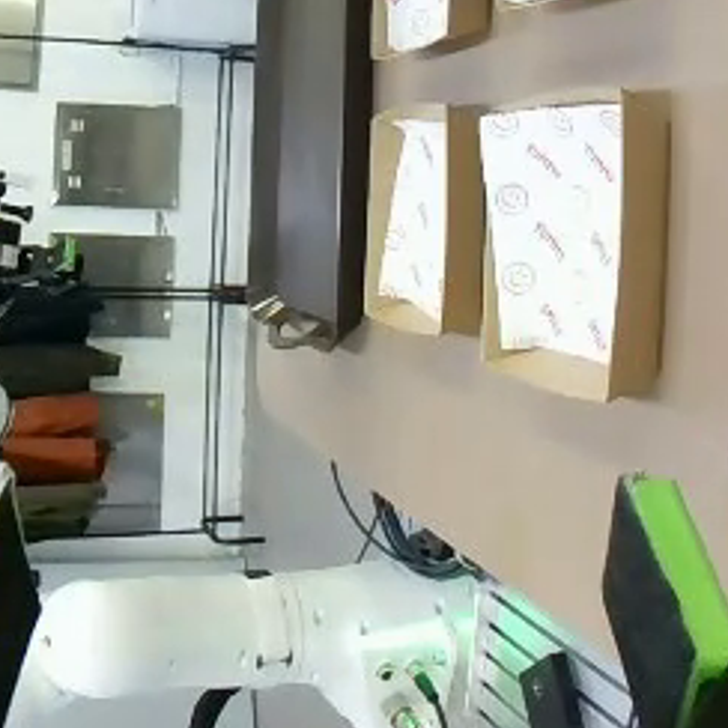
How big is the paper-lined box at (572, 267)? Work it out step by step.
Actual size ≈ 14.8 cm
Edges: (572, 96), (572, 395)
Size in the image = 395 - 96 = 299 px
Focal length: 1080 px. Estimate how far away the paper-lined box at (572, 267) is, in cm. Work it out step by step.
Distance from the camera = focal length * actual size / size in the image = 1080 * 14.8 / 299 = 53.5 cm
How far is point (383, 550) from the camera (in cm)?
103.8
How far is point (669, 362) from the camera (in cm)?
47.6
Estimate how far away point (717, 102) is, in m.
0.449
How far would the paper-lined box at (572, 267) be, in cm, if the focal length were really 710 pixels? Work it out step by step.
Distance from the camera = focal length * actual size / size in the image = 710 * 14.8 / 299 = 35.1 cm
